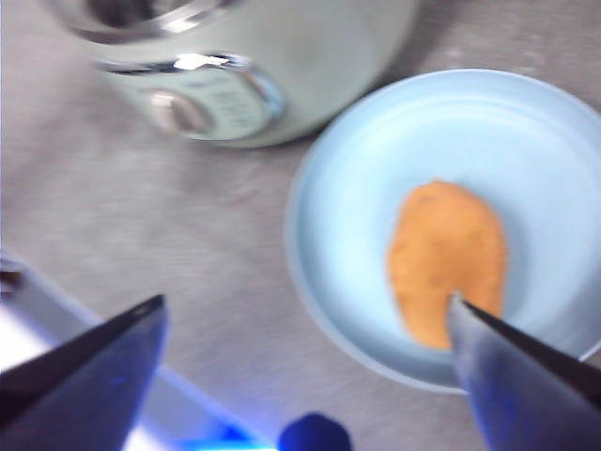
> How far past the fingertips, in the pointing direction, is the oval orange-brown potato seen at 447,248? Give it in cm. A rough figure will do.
About 8cm
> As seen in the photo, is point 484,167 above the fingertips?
Yes
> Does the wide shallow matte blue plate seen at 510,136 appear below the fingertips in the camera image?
No
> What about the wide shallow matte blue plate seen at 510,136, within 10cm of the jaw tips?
No
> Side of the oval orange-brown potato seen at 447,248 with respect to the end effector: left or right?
Right
